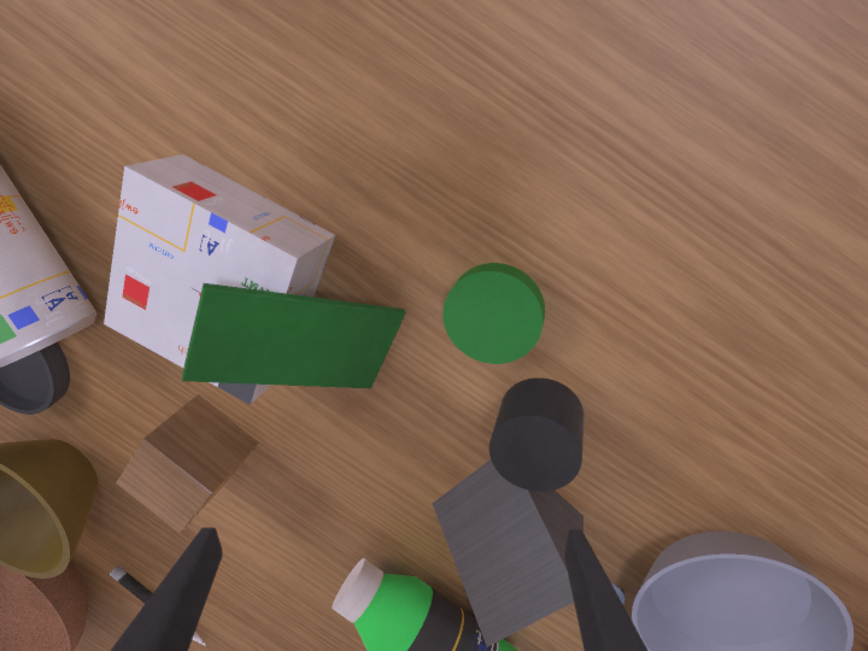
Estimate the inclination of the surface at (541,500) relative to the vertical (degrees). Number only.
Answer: 0
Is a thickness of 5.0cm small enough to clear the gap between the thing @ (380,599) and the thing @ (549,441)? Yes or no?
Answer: Yes
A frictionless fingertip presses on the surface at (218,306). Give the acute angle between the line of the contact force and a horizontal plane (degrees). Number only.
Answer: 50
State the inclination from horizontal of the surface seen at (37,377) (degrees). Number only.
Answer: 0
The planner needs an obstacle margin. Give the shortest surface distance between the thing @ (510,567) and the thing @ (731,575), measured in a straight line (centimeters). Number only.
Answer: 3.0
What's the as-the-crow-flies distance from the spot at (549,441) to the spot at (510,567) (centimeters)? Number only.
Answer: 7.4
